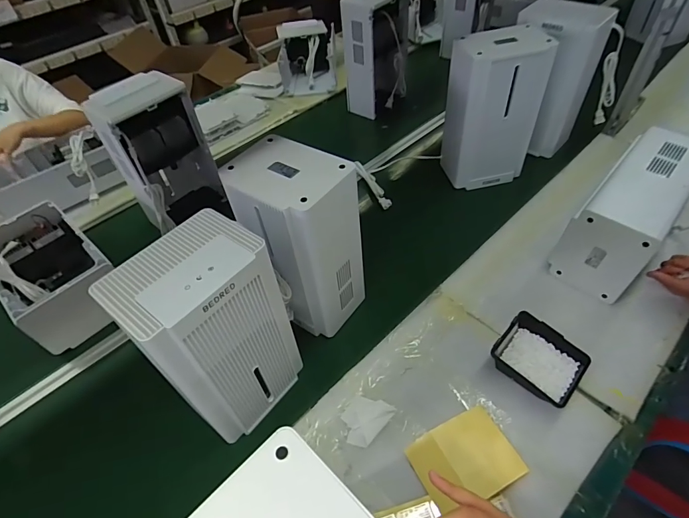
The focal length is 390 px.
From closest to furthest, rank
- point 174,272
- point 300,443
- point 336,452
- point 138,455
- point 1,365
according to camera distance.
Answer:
point 300,443 → point 174,272 → point 336,452 → point 138,455 → point 1,365

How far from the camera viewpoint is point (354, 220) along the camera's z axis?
2.267 feet

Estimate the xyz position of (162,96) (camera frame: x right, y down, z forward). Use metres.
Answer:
(-0.401, -0.358, 0.865)

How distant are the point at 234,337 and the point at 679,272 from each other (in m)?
0.846

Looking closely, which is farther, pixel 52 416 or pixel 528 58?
pixel 528 58

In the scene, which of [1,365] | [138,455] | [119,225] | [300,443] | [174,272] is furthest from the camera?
[119,225]

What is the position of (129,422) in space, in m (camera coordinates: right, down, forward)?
(-0.460, 0.351, 0.833)

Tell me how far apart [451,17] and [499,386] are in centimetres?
142.7

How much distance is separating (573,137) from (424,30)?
938 mm

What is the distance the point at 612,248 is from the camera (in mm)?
723

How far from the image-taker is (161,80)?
0.885 metres

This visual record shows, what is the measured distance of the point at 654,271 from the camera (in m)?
0.768

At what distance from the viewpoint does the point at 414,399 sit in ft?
2.305

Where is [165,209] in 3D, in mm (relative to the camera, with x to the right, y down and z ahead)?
(-433, -119, 945)

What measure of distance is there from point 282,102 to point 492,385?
3.964 feet

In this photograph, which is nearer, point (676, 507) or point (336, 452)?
point (336, 452)

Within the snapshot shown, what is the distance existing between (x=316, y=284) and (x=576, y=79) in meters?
0.835

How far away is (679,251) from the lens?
921 millimetres

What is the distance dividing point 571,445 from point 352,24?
1.207 m

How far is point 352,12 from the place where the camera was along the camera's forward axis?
46.29 inches

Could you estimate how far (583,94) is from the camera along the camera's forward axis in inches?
43.09

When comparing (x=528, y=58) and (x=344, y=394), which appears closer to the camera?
(x=344, y=394)

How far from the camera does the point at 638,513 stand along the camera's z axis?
43.09 inches
